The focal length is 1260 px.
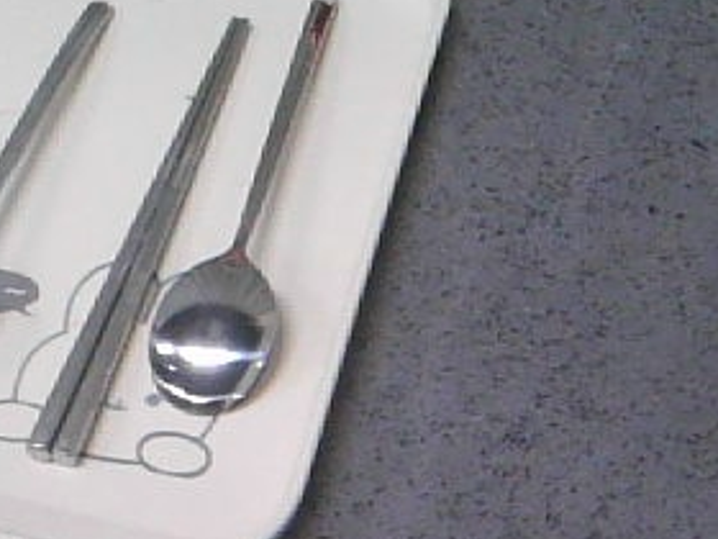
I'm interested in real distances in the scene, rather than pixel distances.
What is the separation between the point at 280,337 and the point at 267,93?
106 millimetres

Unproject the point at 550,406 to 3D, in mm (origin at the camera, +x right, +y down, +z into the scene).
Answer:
(54, 39, 355)

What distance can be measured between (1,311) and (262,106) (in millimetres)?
117

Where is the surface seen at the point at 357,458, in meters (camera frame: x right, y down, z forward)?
(0.000, 0.052, 0.344)

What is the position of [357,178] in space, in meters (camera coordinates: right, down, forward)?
(-0.001, -0.029, 0.412)

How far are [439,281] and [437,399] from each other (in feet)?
0.14

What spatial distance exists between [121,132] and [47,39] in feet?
0.18

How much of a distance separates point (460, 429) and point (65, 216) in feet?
0.47

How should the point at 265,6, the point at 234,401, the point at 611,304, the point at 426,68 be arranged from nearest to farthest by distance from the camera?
1. the point at 234,401
2. the point at 611,304
3. the point at 426,68
4. the point at 265,6

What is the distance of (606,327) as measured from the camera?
37.4 cm

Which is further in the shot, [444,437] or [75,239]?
[75,239]

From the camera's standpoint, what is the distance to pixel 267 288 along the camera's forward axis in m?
0.37

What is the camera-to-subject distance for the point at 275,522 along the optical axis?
314 mm

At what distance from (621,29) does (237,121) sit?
0.14 meters

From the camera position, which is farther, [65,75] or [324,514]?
[65,75]

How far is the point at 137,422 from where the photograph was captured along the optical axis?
349 mm

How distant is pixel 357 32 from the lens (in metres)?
0.46

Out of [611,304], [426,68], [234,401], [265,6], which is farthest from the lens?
[265,6]

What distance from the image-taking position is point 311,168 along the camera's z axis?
16.32 inches

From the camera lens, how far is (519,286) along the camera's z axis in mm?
384

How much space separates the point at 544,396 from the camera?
357mm

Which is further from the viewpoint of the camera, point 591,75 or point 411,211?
point 591,75

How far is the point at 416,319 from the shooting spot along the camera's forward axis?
37.5cm
